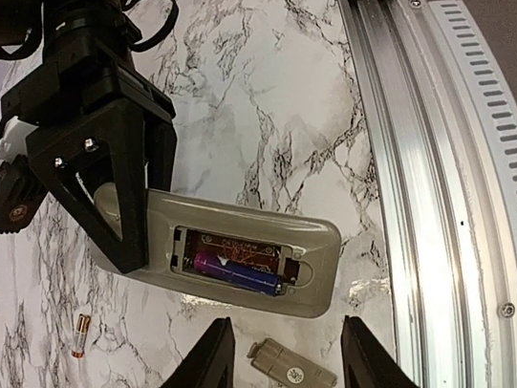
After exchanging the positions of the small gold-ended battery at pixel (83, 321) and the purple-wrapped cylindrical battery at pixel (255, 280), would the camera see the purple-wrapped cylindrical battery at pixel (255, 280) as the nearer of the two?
no
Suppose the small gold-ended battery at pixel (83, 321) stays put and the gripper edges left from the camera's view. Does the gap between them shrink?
yes
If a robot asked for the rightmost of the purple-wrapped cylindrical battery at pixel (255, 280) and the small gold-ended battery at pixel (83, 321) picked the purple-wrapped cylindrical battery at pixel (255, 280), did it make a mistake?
no
